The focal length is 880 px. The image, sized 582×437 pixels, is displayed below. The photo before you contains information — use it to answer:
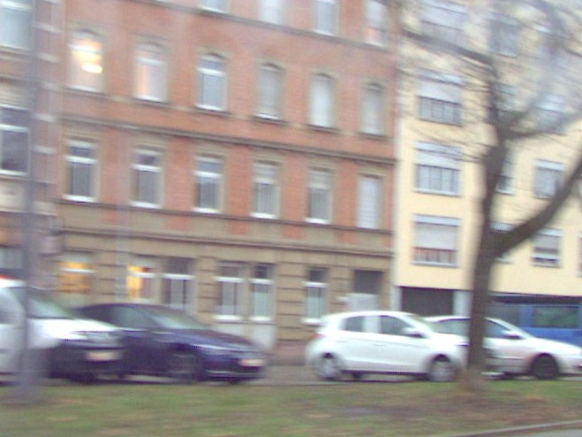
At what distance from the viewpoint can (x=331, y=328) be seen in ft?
63.3

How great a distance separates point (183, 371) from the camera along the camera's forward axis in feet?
47.5

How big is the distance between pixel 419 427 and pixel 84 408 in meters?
4.20

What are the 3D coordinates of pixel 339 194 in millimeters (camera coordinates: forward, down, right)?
(33382, -834, 1692)

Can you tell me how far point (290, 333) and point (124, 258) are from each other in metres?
7.14

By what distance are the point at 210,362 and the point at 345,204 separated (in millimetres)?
19805

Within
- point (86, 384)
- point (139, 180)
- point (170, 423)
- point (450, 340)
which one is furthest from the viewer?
point (139, 180)

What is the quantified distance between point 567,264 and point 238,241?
54.0 ft

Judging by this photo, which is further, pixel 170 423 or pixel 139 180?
pixel 139 180

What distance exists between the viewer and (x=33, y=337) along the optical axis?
12.9 m

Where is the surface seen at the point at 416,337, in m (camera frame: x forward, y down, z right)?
(18.31, 2.33, 2.47)

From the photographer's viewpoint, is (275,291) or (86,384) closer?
(86,384)

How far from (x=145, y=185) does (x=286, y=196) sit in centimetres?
549

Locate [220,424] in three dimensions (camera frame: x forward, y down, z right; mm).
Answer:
(10134, 2304, -817)

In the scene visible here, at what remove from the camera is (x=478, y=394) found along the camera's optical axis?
1397cm

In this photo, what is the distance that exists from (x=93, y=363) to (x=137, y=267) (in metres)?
17.4

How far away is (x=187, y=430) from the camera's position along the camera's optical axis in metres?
9.65

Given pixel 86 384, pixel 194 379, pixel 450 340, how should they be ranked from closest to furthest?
1. pixel 86 384
2. pixel 194 379
3. pixel 450 340

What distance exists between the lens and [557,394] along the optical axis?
15100mm

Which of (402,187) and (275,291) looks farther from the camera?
(402,187)

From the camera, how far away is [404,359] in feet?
60.2

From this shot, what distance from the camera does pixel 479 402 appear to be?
532 inches

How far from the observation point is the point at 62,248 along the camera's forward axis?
84.1 ft
